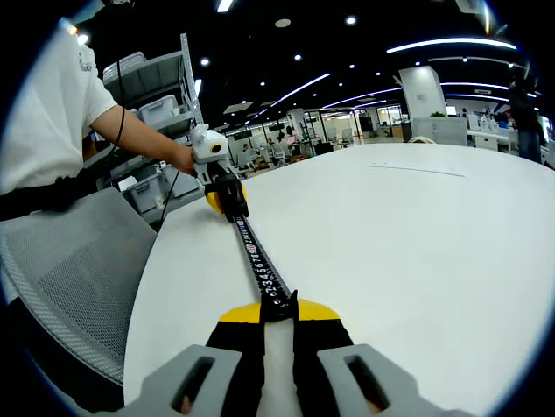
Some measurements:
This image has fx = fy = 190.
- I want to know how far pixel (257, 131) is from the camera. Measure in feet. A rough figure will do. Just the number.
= 18
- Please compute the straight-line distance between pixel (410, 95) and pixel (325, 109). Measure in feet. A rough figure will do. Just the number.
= 9
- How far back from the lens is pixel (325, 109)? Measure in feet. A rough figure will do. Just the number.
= 17
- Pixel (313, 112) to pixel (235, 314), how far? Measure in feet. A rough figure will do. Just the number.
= 20
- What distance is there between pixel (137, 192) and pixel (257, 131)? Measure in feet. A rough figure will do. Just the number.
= 16
